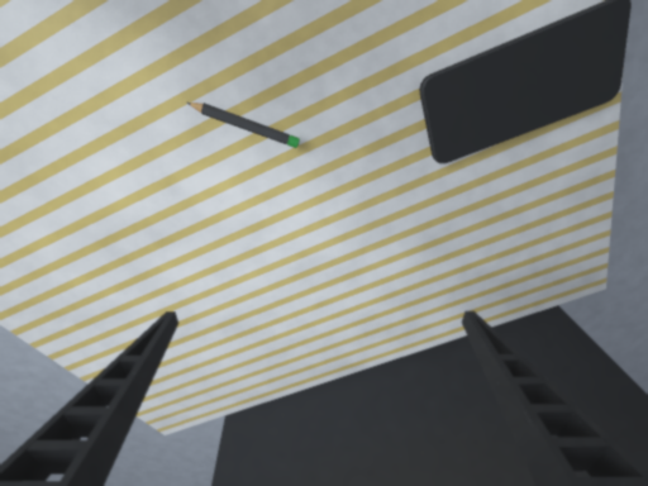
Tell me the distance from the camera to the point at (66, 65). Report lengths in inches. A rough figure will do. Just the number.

9

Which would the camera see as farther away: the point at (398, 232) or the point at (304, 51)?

point at (398, 232)

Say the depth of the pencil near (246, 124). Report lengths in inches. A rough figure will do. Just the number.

10

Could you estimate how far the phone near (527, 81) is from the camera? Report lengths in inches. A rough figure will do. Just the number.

10

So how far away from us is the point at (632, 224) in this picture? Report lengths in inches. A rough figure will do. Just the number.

47

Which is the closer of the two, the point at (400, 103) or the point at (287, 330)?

point at (400, 103)

